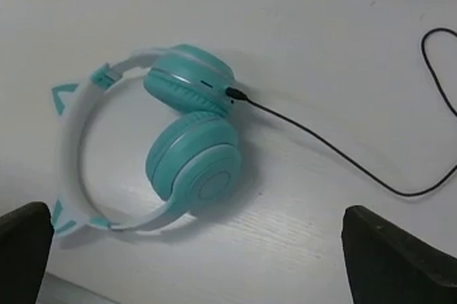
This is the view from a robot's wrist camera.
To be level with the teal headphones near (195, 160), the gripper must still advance 17.7 centimetres.
